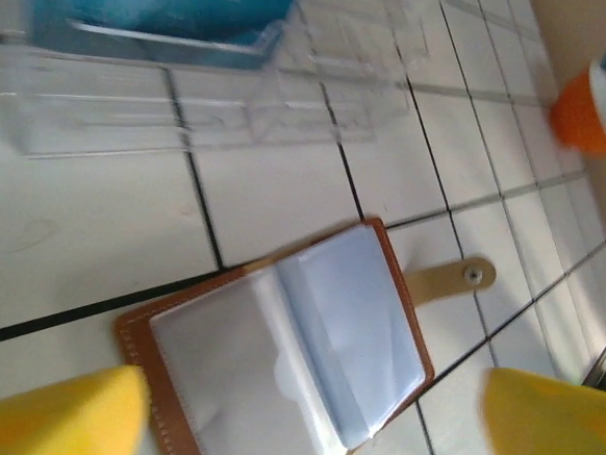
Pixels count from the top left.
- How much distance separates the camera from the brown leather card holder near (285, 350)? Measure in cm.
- 18 cm.
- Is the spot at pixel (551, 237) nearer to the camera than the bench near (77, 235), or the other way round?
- The bench near (77, 235).
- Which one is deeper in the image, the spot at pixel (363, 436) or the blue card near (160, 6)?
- The spot at pixel (363, 436).
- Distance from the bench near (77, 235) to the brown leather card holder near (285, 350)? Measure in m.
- 0.09 m.
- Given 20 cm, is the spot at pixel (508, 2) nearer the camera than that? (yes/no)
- No.
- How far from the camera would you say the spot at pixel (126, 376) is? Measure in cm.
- 9 cm.
